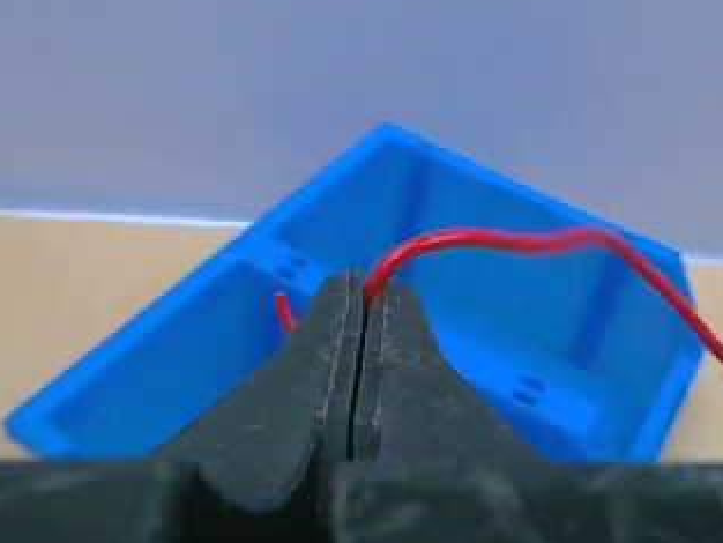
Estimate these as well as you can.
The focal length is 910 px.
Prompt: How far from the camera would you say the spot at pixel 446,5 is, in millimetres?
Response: 554

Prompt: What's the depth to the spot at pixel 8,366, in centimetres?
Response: 54.3

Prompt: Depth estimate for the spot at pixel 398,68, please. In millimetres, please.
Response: 583

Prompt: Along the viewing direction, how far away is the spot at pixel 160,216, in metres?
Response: 0.659

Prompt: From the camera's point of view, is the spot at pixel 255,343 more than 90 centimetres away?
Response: nope

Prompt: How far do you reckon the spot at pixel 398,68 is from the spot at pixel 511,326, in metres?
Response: 0.185

